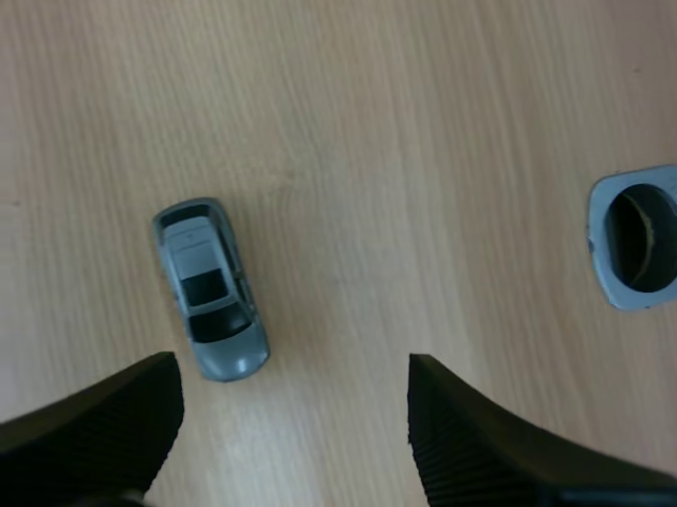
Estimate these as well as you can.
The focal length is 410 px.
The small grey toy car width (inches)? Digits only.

1.0

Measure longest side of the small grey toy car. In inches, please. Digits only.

2.6

